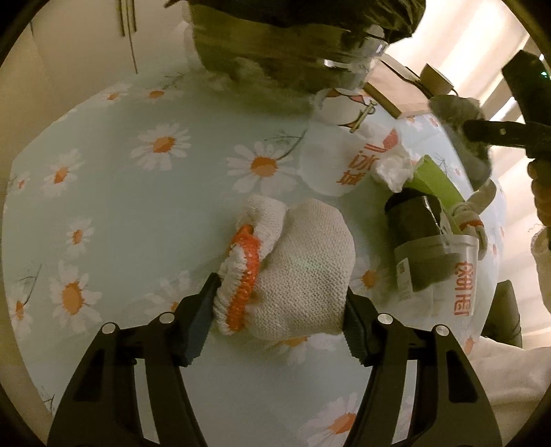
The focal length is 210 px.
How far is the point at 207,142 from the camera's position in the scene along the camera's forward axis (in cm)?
17.7

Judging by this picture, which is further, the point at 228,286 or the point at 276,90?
the point at 276,90

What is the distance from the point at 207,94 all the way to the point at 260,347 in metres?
0.257

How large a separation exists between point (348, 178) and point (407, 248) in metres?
0.089

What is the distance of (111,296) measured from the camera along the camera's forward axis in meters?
0.113

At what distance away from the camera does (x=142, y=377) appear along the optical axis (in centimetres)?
9.6

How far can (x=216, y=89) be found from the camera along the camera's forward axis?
0.212m

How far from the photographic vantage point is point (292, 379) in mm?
118

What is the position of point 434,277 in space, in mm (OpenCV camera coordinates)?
(120, 40, 122)

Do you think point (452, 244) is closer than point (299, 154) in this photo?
Yes

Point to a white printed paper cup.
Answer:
(341, 155)

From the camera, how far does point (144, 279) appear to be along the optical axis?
0.409 feet

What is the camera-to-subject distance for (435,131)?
30.3 cm

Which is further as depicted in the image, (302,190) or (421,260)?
(302,190)

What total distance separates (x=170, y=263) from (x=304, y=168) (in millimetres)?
137

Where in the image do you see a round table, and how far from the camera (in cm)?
(145,213), 14.2 cm

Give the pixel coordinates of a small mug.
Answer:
(436, 76)

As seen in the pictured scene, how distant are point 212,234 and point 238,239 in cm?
4.9

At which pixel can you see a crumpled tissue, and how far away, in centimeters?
(394, 169), 15.0 centimeters

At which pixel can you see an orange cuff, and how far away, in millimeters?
(246, 275), 94 millimeters

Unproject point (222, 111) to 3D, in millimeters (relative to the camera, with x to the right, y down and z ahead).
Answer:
(-55, -119, 197)

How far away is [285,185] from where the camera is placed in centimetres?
17.4
